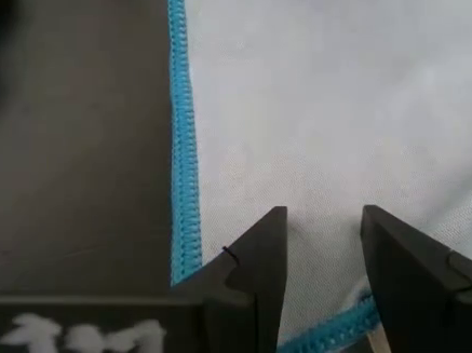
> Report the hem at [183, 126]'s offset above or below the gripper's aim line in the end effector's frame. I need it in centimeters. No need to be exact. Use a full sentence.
The up/down offset of the hem at [183, 126] from the tool axis, in the tool frame, is 2 cm up.
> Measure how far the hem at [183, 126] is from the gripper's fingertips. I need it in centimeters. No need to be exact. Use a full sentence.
The gap between the jaw tips and the hem at [183, 126] is about 6 cm.
